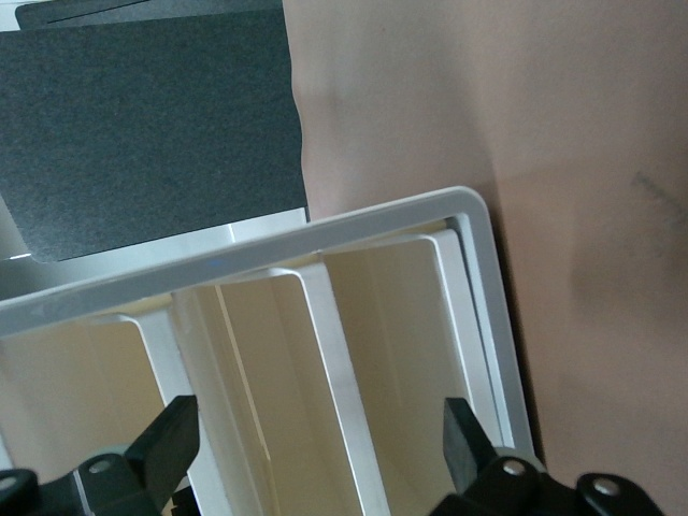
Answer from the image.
Depth reading at the spot at [563, 284]? Use centimetres. Format: JSON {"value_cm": 16.9}
Depth reading at the spot at [499, 38]? Use centimetres. Format: JSON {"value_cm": 17.0}
Depth reading at the spot at [662, 144]? Use centimetres. Format: JSON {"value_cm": 11.8}
Depth reading at the spot at [611, 459]? Use centimetres. Format: JSON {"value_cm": 16.6}
Depth reading at the spot at [612, 254]? Use centimetres. Format: JSON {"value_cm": 14.3}
Depth reading at the spot at [483, 243]? Use centimetres. Format: JSON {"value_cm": 19.8}
What's the distance to the spot at [571, 30] from the camera position? Use centimetres. Format: JSON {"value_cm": 13.8}
In the actual world, the spot at [662, 144] is how far from the spot at [611, 459]? Use centimetres. Format: JSON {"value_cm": 12.4}
